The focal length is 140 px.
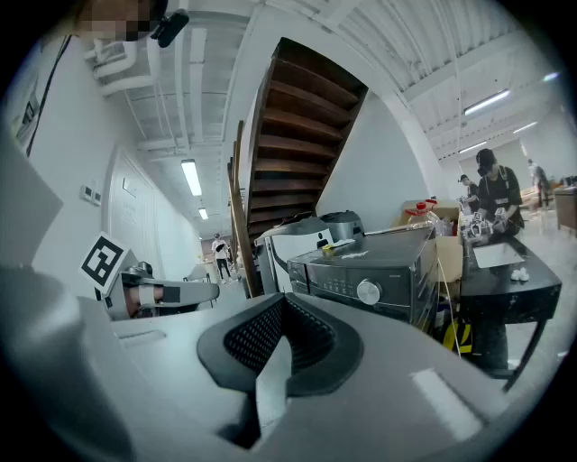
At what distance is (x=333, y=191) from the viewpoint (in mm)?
1940

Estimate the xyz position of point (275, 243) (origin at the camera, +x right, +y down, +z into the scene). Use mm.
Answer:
(-97, 107, 1058)

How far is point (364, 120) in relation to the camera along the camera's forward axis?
125.9cm

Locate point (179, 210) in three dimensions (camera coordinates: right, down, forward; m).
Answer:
(-2.676, -0.465, 2.856)

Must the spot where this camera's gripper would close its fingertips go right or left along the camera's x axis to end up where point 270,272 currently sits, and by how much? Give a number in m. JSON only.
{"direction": "left", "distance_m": 0.148}

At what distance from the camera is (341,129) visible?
4.974 ft

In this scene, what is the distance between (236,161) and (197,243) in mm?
3649

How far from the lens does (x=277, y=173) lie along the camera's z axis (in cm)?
161.9

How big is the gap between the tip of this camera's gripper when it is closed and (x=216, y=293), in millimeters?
103

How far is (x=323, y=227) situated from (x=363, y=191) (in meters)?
0.91

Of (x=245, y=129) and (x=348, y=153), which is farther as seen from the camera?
(x=348, y=153)

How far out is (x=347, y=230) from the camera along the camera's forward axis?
1.41 meters

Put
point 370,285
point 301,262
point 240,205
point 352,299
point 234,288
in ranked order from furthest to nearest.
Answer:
point 234,288
point 240,205
point 301,262
point 352,299
point 370,285

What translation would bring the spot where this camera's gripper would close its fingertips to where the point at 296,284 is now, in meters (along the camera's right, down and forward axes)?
(0.048, 0.222, 0.544)

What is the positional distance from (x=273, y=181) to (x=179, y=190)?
246.1 centimetres

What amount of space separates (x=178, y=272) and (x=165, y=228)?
81.9 cm

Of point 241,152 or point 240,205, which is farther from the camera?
point 240,205

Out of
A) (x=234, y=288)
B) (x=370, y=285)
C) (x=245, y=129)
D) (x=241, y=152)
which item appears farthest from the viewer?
(x=234, y=288)

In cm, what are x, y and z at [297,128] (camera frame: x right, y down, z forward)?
(9.6, -105.4, 123.6)

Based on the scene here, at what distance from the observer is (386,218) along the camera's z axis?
4.527 ft

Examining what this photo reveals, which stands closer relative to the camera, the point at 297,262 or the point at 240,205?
the point at 297,262

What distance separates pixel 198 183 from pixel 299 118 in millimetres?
2034

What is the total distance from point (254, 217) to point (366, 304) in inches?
71.85

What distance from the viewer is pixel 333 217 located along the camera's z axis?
4.845 ft

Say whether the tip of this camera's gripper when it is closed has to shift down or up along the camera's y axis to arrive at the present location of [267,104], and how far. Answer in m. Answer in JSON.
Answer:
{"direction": "up", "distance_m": 1.207}

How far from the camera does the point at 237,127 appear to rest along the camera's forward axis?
4.441 ft

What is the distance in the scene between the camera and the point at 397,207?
4.123ft
